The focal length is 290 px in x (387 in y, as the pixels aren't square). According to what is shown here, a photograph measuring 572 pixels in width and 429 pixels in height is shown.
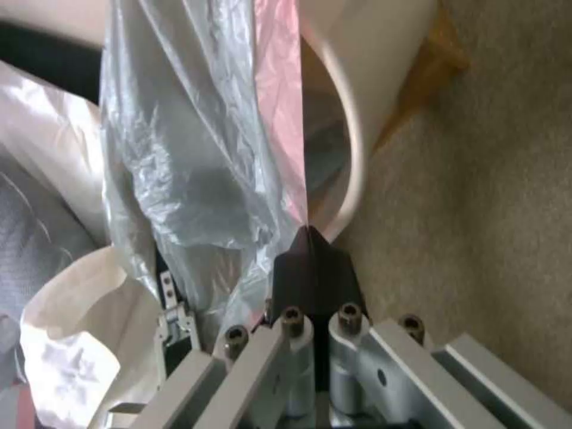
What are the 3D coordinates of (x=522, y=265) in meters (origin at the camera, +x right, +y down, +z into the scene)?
(0.330, 0.053, 0.405)

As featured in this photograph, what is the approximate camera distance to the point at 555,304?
374 mm

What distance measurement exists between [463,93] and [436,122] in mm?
54

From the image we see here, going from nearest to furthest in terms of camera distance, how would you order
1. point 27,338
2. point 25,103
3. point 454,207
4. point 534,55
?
point 27,338 → point 534,55 → point 454,207 → point 25,103

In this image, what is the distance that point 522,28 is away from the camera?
0.421m

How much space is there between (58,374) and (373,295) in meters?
0.550

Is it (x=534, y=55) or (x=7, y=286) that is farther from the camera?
(x=7, y=286)

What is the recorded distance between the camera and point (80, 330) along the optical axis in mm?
356

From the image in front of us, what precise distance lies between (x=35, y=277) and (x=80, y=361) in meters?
0.291

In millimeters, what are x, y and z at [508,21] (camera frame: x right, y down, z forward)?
(334, -220, 437)

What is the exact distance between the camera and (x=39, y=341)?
347 millimetres

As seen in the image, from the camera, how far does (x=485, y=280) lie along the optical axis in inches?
17.52

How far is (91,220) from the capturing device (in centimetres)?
65.2

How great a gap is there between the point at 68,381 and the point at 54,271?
0.250 m

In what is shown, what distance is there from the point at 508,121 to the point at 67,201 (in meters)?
0.842

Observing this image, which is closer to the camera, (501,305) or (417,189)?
(501,305)

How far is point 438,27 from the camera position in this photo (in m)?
0.463

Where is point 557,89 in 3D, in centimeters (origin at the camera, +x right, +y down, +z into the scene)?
(35.7, -12.4, 38.2)

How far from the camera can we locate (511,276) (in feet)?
1.363

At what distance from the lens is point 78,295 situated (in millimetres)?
381

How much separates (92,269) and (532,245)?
623 millimetres

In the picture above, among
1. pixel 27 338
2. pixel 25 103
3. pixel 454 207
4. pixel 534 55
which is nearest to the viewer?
pixel 27 338
